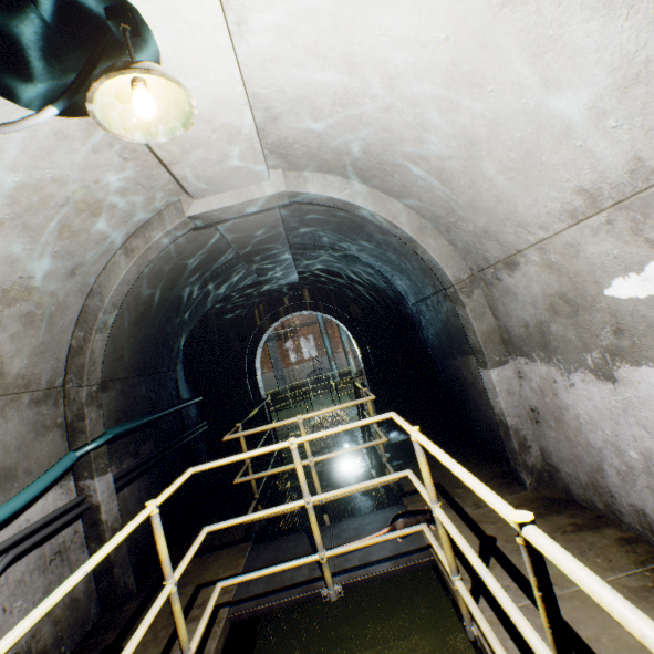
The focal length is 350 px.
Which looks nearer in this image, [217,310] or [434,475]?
[434,475]

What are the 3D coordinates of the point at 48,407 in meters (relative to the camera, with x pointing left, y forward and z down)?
(2.65, 3.31, 0.77)

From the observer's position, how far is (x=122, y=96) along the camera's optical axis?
68.0 inches

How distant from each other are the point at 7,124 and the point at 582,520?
4.63 meters

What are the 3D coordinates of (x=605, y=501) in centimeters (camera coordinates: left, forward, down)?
(-220, 284, 138)

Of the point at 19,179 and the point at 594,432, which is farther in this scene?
the point at 594,432

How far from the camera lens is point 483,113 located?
219 cm

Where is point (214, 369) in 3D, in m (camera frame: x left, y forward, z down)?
(3.20, 9.96, 1.19)

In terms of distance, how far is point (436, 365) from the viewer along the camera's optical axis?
237 inches

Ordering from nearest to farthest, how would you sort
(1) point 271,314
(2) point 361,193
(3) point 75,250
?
(3) point 75,250, (2) point 361,193, (1) point 271,314

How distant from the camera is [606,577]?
7.64 ft

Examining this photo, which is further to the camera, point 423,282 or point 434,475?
point 423,282

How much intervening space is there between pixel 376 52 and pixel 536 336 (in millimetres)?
2479

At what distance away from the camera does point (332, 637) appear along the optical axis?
3.66m

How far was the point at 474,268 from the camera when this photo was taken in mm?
3603

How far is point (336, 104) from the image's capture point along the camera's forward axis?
8.75 ft

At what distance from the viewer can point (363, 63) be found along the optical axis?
224 centimetres

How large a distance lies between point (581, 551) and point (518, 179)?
2683 mm

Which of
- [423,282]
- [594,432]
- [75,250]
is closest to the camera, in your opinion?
[594,432]

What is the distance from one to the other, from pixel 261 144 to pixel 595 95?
97.8 inches

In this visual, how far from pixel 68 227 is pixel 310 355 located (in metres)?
22.9

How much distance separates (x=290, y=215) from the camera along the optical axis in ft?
16.2

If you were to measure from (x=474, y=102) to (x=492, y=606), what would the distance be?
3189 mm
